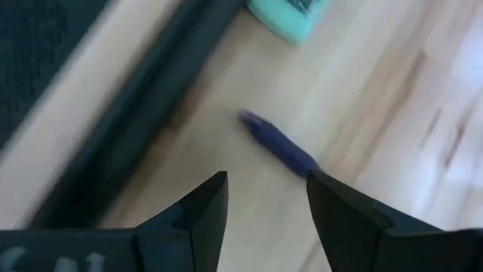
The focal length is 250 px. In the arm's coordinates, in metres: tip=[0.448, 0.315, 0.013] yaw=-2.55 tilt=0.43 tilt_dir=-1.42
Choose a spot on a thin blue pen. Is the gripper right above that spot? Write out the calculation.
Thin blue pen: pixel (281, 146)
Where the gripper would land: (266, 180)
Gap right in the image ~ 0.004 m
Gap up in the image ~ 0.015 m
Image right, in the arm's axes = (cos(yaw), sin(yaw)) = (cos(-2.55), sin(-2.55)) = (-0.830, -0.558)
Image up, in the arm's axes = (-sin(yaw), cos(yaw)) = (0.558, -0.830)
Move = gap right * image right + gap up * image up = 0.004 * (-0.830, -0.558) + 0.015 * (0.558, -0.830) = (0.005, -0.015) m
Target = tip + move = (0.448, 0.315) + (0.005, -0.015) = (0.453, 0.300) m
Length of the move = sqrt(0.005**2 + (-0.015)**2) = 0.016 m
Lined up (within 0.02 m)? 0.016 < 0.02, so yes
